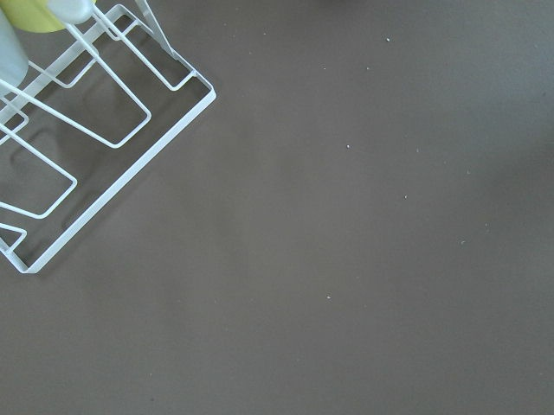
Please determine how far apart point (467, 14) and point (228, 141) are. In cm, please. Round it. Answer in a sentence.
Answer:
The vector from point (467, 14) to point (228, 141) has a length of 25 centimeters.
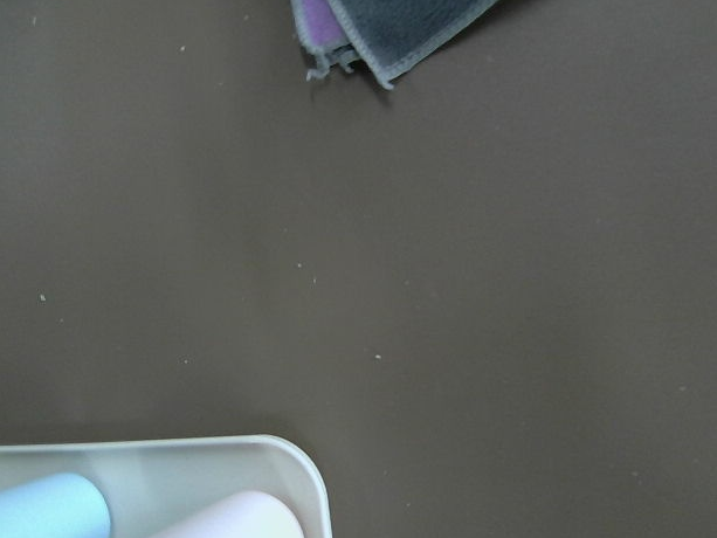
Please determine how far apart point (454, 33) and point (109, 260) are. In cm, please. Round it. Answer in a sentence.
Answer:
The vector from point (454, 33) to point (109, 260) has a length of 23 centimeters.
